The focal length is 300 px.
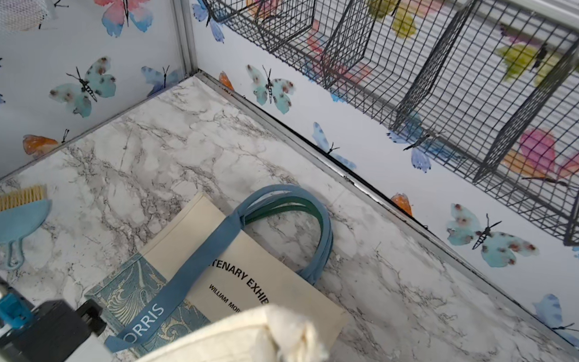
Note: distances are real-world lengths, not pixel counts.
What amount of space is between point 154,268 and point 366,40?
0.50m

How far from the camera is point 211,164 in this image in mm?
664

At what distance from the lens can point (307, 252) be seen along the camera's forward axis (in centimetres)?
57.1

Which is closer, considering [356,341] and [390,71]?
[356,341]

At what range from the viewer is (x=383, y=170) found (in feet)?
2.14

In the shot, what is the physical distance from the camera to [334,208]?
64.0 centimetres

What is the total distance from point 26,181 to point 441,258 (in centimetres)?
84.8

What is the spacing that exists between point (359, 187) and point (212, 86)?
0.46m

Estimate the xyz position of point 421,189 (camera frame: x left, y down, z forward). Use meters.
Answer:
(-0.263, 0.018, 0.610)

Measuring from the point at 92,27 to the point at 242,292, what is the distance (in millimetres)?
600

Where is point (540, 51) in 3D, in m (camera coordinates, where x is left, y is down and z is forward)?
(-0.297, -0.141, 0.380)

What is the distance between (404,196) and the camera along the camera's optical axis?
64.5cm

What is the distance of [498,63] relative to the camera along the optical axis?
0.42 m

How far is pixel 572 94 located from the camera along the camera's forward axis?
0.38 metres

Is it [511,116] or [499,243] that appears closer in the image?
[511,116]

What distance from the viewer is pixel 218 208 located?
56.9 centimetres

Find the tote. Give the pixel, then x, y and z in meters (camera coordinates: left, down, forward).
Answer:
[265,278], at (0.041, 0.160, 0.508)

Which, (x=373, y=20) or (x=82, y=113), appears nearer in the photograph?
(x=373, y=20)

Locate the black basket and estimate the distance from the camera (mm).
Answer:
(497,83), 430 mm
